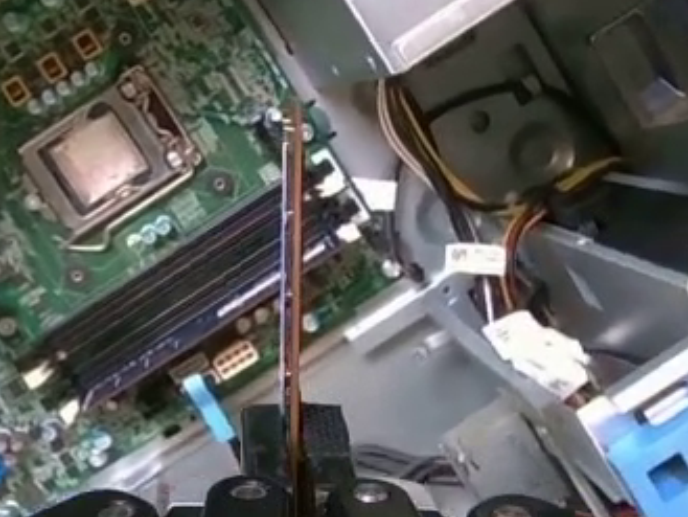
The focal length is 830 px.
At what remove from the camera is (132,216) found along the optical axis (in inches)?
13.91

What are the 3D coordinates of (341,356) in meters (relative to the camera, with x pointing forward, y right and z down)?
(0.401, -0.002, 0.046)

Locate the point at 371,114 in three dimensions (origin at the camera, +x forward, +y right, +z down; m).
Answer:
(0.376, 0.012, -0.065)

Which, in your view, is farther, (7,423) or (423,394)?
(423,394)

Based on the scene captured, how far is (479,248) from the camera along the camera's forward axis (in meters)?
0.36

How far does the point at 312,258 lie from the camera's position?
1.160 ft

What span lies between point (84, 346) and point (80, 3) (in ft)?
0.49

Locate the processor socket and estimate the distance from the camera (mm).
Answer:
(101, 164), 345 mm

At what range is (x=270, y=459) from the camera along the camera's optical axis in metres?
0.14

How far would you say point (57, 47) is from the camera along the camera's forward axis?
13.28 inches

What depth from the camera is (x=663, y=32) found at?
9.19 inches

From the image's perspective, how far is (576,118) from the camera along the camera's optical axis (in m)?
0.39

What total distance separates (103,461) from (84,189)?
125mm

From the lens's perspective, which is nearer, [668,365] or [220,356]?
[668,365]

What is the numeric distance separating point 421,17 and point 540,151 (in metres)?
0.19

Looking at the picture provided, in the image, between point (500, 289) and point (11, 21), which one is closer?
point (11, 21)

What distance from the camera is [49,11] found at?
33.4cm

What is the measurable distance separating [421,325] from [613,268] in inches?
5.11
